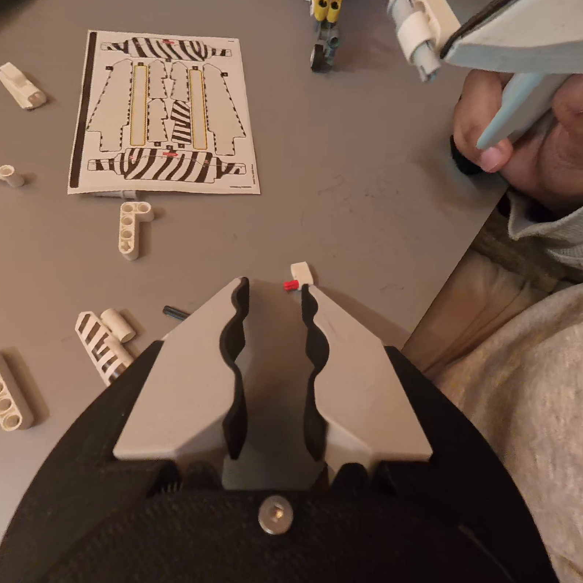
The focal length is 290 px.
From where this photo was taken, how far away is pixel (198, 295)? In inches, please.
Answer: 6.1 in
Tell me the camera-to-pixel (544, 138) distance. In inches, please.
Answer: 7.2 in
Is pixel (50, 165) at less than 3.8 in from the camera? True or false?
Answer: false
